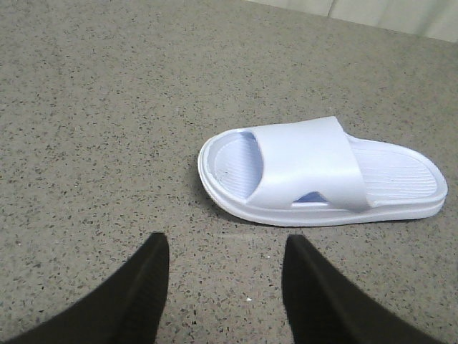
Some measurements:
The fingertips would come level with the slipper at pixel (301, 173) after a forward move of 15.4 cm.
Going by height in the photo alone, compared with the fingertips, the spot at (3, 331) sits lower.
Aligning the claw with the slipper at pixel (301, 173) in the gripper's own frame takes 5.8 cm to the right and 3.6 cm down.
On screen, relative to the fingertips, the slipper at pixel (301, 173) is higher.
